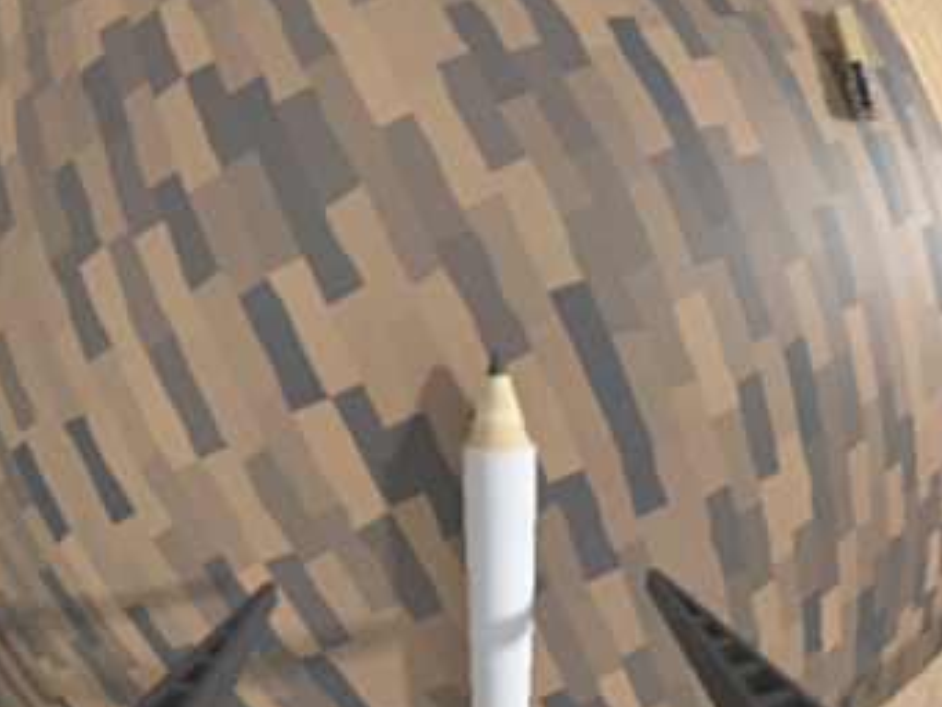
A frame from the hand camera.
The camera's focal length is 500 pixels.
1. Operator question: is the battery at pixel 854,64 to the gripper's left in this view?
No
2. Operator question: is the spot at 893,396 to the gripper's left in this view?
No
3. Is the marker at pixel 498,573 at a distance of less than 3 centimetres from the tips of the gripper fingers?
Yes
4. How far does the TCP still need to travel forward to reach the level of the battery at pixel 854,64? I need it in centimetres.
1.5 centimetres or so.
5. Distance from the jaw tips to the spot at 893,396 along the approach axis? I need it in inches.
Approx. 0.9 inches.
